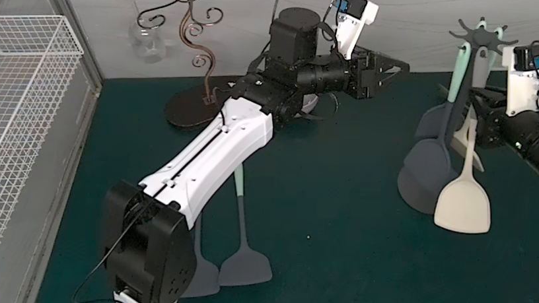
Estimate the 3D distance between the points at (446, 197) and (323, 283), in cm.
27.9
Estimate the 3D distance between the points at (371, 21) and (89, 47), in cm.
77.8
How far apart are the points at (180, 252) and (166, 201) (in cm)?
5.6
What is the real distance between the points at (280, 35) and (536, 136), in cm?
34.9
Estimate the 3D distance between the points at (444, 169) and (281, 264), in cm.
34.7
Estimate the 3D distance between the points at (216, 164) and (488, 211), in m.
0.488
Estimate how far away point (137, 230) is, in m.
0.549
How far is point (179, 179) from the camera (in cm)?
52.6
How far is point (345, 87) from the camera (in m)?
0.727
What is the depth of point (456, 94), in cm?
78.6
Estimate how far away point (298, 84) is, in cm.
66.5
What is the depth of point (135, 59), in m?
1.054
